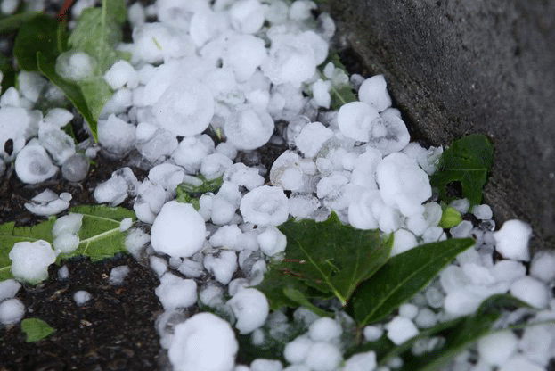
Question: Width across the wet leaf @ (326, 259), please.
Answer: 2.7cm

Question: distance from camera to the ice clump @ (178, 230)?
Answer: 34.7cm

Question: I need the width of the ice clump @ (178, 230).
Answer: 1.7cm

